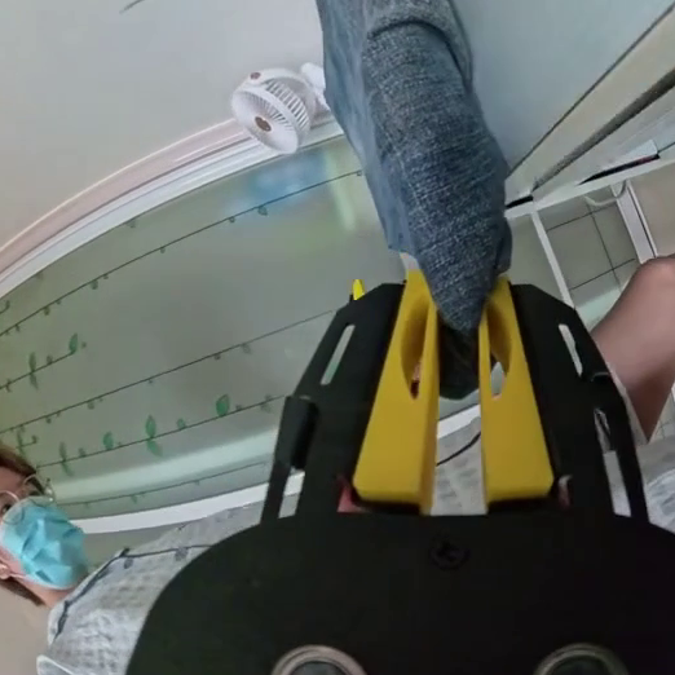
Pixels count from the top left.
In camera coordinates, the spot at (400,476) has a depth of 6.7cm.
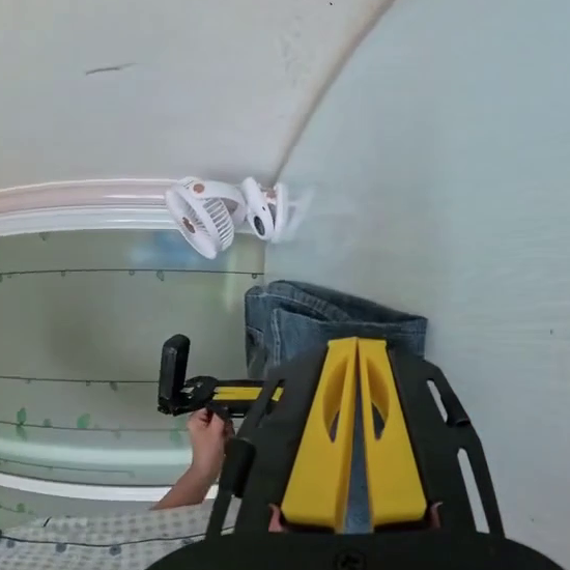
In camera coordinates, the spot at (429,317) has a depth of 17.3cm.
